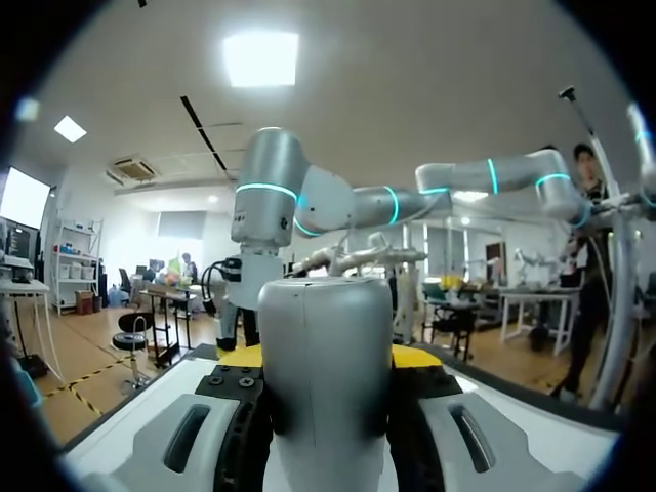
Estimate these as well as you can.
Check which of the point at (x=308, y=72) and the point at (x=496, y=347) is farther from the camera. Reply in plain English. Of the point at (x=308, y=72) and the point at (x=496, y=347), the more remote from the camera is the point at (x=496, y=347).
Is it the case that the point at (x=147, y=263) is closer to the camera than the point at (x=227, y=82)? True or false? false
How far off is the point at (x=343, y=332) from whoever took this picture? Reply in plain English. The point at (x=343, y=332) is at a depth of 0.2 feet.
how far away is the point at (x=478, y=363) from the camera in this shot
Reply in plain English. Measured from the camera, the point at (x=478, y=363) is 6.0 feet away.
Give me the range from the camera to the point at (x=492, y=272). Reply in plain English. The distance between the lens and the point at (x=492, y=272) is 12.6 feet.
